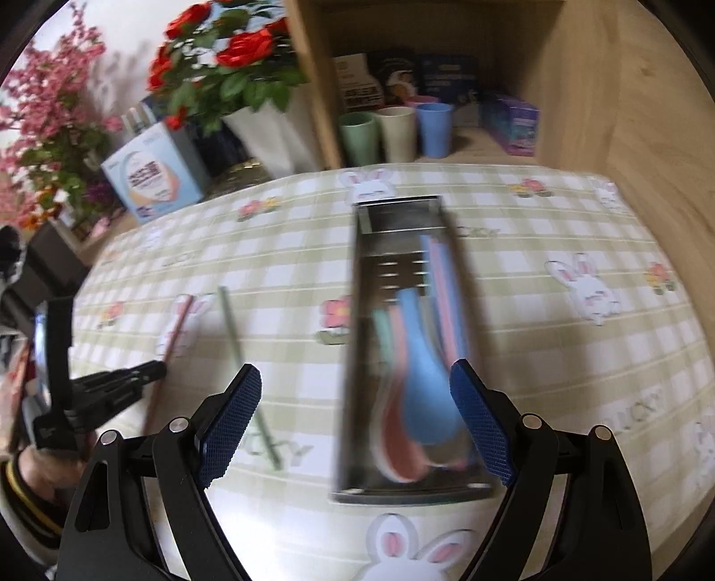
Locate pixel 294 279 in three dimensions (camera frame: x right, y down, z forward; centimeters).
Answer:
(-6.4, -1.9, 29.9)

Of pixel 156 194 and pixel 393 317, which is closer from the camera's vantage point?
pixel 393 317

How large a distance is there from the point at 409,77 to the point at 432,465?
64.3 cm

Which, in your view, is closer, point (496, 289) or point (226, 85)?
point (496, 289)

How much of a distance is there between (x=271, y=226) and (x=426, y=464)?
350 millimetres

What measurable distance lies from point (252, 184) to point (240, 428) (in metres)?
0.577

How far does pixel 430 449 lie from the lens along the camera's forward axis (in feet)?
0.490

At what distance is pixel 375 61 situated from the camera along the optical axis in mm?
414

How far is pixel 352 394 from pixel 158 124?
0.650m

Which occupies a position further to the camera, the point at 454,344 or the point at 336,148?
the point at 336,148

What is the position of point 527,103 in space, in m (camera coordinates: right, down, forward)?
(0.364, -0.401, 0.380)

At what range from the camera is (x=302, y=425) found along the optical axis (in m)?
0.199

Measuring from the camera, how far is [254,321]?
273mm

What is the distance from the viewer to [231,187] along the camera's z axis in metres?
0.571

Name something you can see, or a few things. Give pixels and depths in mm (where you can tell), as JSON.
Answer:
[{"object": "wooden wall", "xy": [648, 179]}, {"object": "steel utensil tray", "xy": [358, 358], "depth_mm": 204}, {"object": "white vase", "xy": [268, 130], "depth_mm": 377}, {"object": "blue spoon", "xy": [425, 385], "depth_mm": 176}, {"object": "pink spoon", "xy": [396, 447], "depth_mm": 153}]

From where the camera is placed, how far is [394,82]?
451 millimetres

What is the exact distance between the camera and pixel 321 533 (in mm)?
142

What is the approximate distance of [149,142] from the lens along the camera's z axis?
43.0 cm
